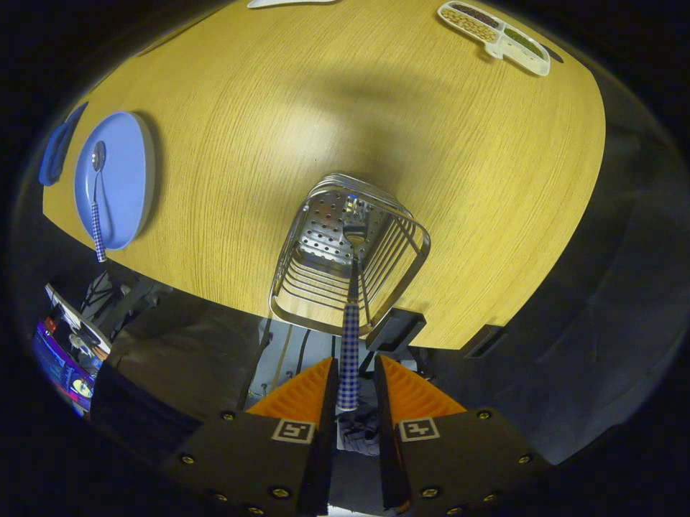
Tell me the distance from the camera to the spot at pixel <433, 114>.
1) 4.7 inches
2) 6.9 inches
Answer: 2) 6.9 inches
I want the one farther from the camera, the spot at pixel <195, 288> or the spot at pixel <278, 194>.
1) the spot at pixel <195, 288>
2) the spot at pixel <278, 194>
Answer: 1) the spot at pixel <195, 288>
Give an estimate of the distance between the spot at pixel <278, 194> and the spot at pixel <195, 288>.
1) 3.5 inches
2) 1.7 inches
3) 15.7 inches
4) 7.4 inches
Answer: 4) 7.4 inches
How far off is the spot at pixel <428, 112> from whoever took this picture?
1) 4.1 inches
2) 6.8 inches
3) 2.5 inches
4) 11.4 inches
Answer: 2) 6.8 inches
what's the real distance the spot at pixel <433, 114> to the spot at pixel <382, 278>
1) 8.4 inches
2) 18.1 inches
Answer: 1) 8.4 inches
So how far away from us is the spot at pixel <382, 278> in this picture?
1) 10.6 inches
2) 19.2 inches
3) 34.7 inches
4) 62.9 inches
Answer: 1) 10.6 inches
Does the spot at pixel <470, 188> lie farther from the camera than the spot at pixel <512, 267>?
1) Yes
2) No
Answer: 2) No
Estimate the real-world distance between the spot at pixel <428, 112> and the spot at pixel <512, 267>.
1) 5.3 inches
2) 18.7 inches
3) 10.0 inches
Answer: 3) 10.0 inches
